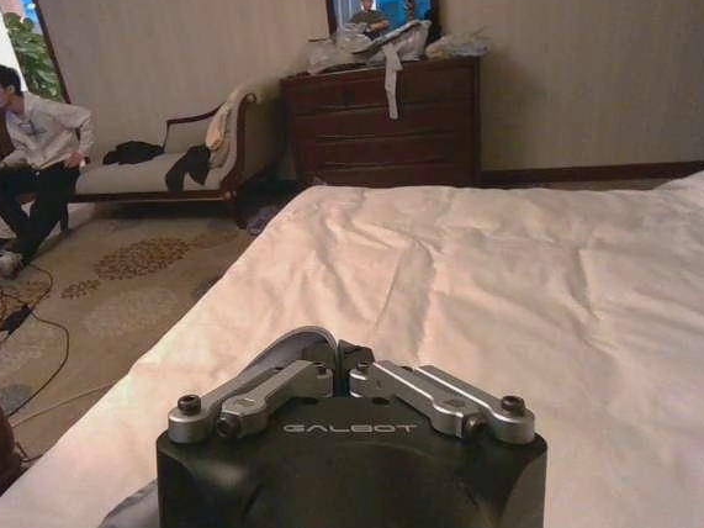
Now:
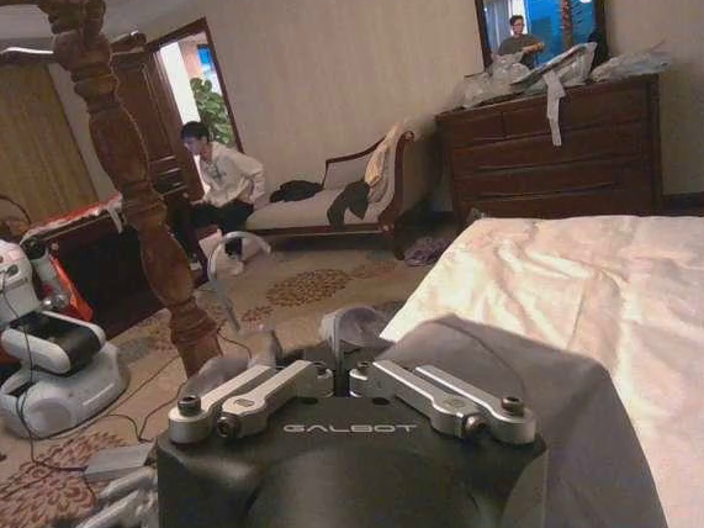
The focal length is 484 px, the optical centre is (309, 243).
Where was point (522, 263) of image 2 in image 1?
[345, 233]
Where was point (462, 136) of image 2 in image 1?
[306, 103]
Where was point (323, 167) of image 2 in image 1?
[164, 128]
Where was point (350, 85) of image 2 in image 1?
[193, 40]
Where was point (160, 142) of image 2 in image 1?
out of view
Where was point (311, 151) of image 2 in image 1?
[150, 109]
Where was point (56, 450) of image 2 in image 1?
out of view
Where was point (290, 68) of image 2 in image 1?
[125, 13]
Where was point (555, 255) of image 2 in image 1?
[378, 225]
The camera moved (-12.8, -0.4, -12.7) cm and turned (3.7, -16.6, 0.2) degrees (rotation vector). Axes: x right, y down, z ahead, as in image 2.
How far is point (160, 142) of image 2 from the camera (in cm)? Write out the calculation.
Same point in image 1: out of view, so can't triangulate
Depth ≈ 490.9 cm
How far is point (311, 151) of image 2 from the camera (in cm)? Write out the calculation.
Same point in image 1: (150, 109)
Lens distortion: small
With the camera's turn undone = (150, 109) rotated by (-3.7, 16.6, -0.2) degrees = (296, 148)
Disparity in x = 296 - 311 = -15 px
Pixels from centre = 296 - 309 = -13 px
Depth = (focal length · move right - pixels from centre · move ahead) / disparity = (484 · (-12.8) - (-13) · (-12.7)) / (-15) = (-6195.2 - 165.1) / (-15) = -6360.3 / (-15) = 424.0 cm
